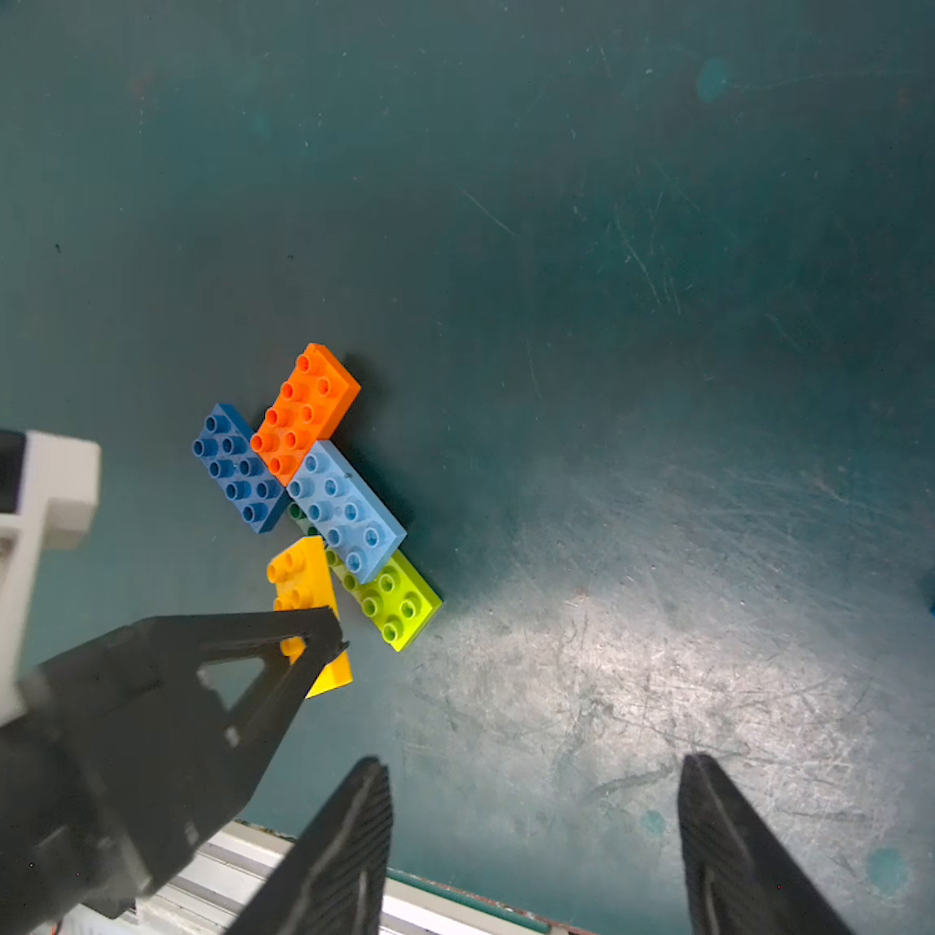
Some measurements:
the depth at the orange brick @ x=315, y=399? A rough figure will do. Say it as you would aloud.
Twenty-eight centimetres
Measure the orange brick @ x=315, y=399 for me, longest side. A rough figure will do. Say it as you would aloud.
Seven centimetres
